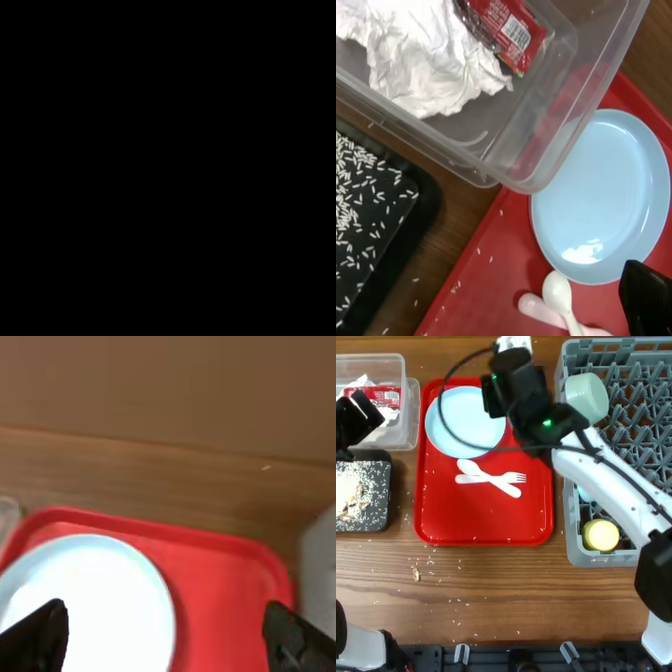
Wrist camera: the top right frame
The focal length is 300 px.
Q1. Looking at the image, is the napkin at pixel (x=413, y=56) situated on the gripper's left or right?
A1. left

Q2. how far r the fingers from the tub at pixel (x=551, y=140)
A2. 5.3 inches

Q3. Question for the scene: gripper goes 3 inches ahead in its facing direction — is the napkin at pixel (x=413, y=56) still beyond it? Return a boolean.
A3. true

